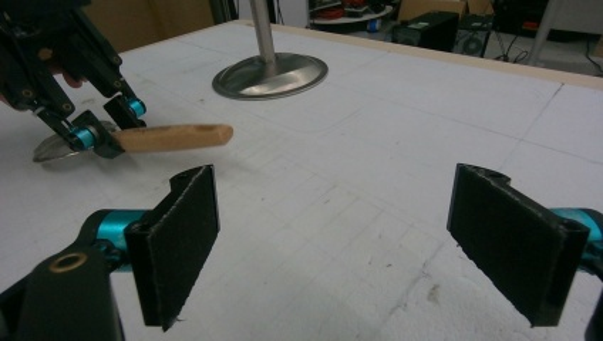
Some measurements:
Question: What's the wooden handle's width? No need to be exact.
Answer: 0.02 metres.

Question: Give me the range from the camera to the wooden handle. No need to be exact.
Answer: 0.22 metres.

